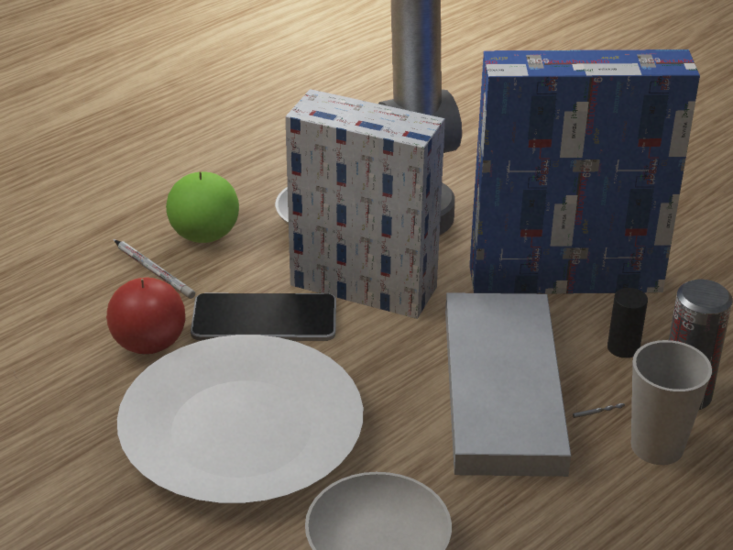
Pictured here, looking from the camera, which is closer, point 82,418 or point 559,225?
point 82,418

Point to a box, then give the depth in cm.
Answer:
(579, 169), 149.6 cm

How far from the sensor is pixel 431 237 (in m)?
1.53

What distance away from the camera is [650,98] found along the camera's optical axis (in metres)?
1.45

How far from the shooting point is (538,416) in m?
1.39

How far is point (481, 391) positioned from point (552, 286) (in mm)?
218

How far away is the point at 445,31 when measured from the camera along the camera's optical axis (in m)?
2.09

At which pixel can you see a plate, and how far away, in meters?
[240, 418], 1.425 meters

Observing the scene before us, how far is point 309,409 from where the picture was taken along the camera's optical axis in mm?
1435

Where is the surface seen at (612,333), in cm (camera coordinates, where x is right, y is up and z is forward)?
(25.9, -6.1, 150.2)

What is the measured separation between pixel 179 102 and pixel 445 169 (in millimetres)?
387

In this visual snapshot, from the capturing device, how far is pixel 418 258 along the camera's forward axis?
1.51 m

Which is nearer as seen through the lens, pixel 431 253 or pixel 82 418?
pixel 82 418

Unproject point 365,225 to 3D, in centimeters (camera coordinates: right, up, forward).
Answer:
(-0.1, 5.2, 151.2)

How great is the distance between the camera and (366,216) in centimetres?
150.4

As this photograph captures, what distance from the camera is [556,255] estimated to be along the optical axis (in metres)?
1.56

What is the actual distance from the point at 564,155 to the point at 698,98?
0.53 metres

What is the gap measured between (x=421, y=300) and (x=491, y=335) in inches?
3.93
